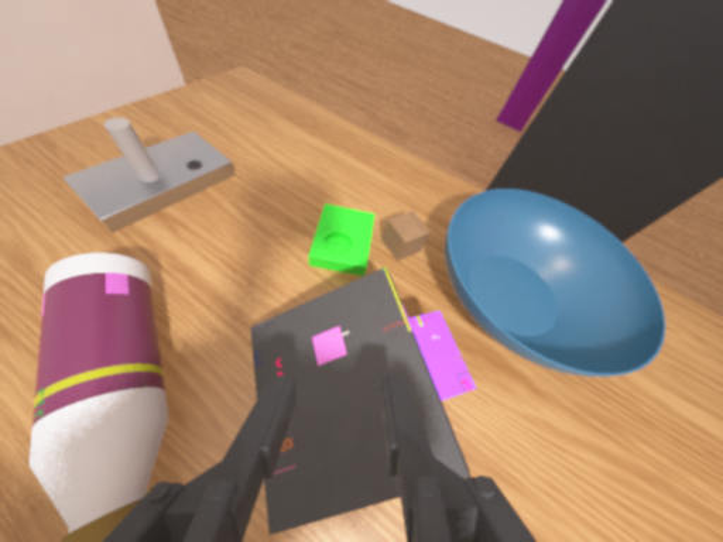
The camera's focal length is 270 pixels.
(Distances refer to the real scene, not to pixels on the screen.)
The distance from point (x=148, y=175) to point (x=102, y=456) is 220 mm.
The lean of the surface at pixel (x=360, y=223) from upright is 90°.
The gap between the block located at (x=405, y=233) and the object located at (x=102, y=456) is 189 mm.
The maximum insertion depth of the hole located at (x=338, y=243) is 5 mm.
